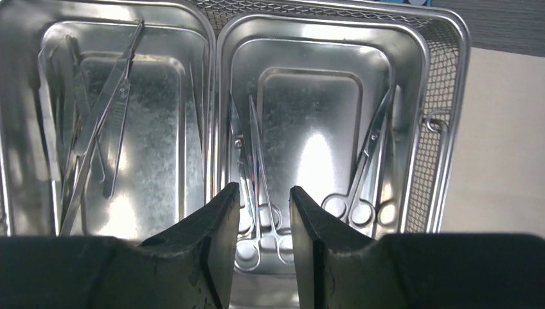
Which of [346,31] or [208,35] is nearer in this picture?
[208,35]

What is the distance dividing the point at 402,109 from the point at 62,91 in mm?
301

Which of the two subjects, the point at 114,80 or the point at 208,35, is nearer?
the point at 208,35

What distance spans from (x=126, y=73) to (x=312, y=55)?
16.2cm

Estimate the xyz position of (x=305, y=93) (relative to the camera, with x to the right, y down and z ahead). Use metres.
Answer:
(0.033, -0.058, 0.250)

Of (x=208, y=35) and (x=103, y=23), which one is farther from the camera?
(x=103, y=23)

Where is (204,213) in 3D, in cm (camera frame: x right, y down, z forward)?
(-2.4, 2.0, 10.1)

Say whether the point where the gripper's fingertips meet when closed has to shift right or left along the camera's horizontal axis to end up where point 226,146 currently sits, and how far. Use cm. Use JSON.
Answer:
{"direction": "left", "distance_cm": 3.6}

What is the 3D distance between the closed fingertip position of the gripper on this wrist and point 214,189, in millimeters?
118

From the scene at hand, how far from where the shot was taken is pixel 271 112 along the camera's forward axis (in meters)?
0.251

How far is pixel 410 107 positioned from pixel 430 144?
0.040 metres

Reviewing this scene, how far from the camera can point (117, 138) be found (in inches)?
9.68

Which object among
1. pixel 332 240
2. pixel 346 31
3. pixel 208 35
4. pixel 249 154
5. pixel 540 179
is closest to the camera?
pixel 332 240

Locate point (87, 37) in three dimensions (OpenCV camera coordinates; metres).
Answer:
(-0.154, -0.102, 0.233)

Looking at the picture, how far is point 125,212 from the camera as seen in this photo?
25.8 cm

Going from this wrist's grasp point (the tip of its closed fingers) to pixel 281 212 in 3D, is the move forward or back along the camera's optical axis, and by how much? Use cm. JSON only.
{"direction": "forward", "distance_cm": 11.6}

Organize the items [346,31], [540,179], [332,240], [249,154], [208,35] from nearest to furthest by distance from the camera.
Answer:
[332,240]
[208,35]
[346,31]
[249,154]
[540,179]

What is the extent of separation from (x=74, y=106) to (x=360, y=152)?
0.852 feet

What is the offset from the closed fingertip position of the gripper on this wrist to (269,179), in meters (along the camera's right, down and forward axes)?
(0.003, 0.002, 0.111)

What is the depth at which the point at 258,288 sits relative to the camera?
281mm

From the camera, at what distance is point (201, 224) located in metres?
0.089

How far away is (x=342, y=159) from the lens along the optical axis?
26.1 centimetres

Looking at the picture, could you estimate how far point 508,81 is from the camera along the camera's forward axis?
0.862 feet

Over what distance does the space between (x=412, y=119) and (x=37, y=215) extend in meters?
0.345

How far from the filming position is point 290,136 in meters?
0.255

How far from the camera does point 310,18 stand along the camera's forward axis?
0.204 metres

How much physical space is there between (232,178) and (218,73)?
0.309 ft
